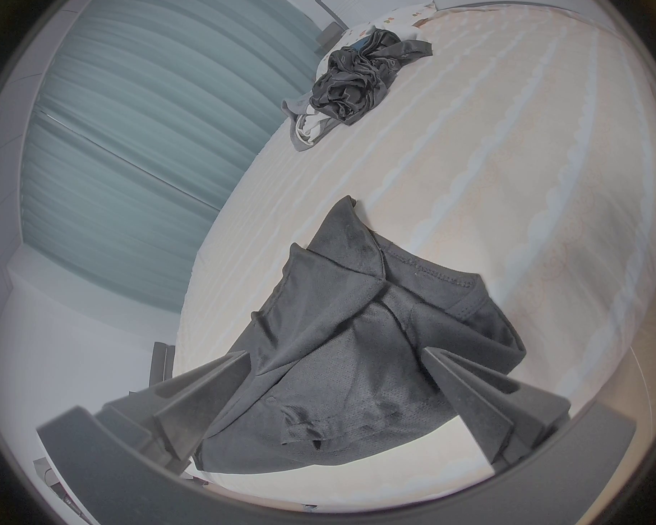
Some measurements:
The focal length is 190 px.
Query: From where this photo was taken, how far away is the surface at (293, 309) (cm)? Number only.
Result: 22
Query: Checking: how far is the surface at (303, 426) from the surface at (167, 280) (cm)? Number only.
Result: 238
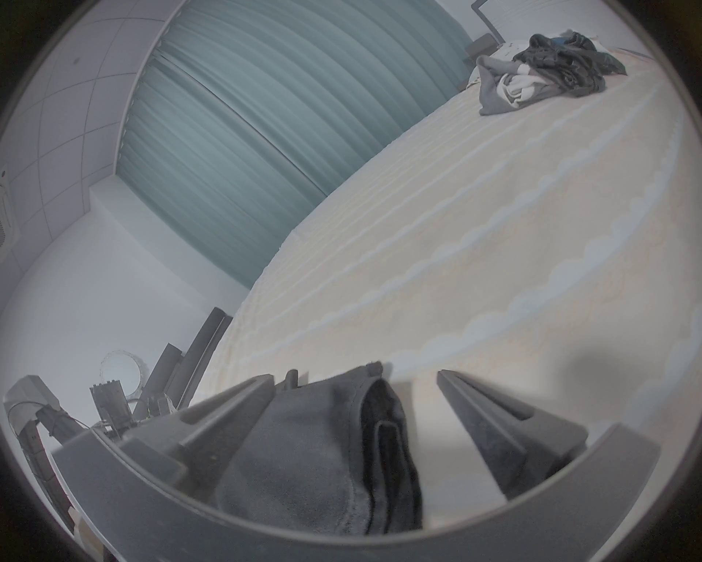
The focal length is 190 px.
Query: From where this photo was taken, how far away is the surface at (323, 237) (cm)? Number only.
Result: 50
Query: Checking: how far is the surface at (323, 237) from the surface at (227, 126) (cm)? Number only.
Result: 160
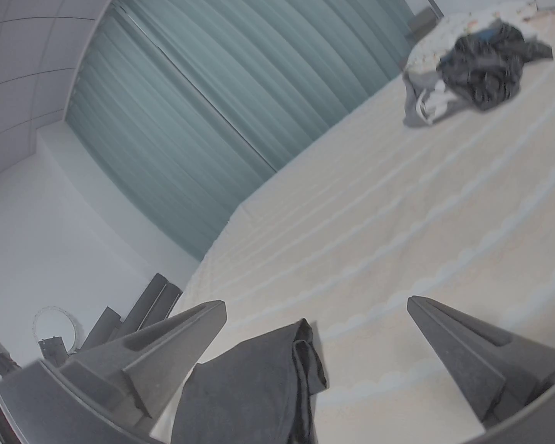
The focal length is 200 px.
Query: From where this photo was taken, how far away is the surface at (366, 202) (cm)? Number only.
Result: 35
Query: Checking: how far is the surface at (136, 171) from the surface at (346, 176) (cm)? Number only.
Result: 234
